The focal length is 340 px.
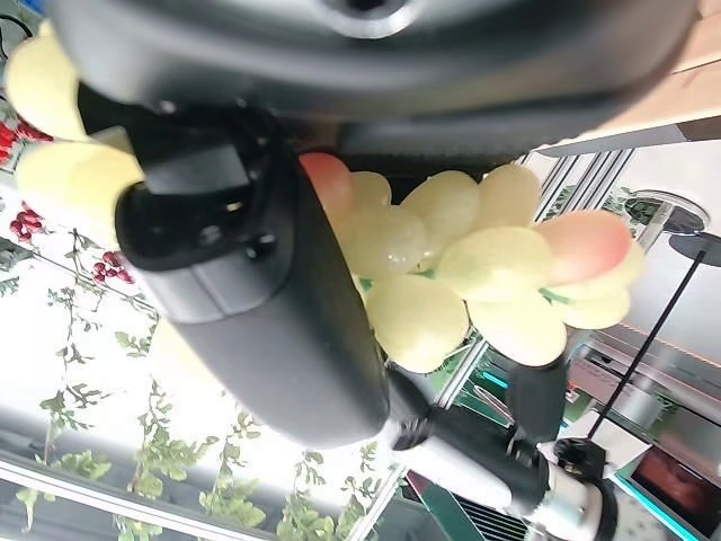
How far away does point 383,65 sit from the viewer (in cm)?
4.9

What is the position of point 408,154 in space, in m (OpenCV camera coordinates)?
(0.014, -0.035, 0.094)

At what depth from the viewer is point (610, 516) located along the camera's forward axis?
0.316 m

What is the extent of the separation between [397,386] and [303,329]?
0.195 metres

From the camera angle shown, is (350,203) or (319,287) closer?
(319,287)

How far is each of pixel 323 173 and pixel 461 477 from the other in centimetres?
25.6

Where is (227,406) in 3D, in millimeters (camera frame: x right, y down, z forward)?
(-327, 311, 841)

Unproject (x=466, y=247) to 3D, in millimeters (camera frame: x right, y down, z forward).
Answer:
(34, -10, 106)

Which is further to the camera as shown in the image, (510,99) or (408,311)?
(408,311)

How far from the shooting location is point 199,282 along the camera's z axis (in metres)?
0.054

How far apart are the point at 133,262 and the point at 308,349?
3.4cm

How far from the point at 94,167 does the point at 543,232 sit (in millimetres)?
123

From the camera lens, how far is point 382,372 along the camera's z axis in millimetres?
97

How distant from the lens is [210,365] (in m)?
0.066

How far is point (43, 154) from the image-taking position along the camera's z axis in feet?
0.282

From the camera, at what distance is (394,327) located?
0.320 feet

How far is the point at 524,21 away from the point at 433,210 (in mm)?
66

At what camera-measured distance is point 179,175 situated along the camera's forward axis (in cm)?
5.4

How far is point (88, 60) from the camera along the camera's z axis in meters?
0.046

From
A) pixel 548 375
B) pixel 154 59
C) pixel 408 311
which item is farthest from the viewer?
pixel 548 375

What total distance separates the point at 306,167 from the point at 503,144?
0.166 feet

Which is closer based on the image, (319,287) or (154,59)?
(154,59)

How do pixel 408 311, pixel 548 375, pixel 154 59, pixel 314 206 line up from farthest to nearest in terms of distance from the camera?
pixel 548 375
pixel 408 311
pixel 314 206
pixel 154 59
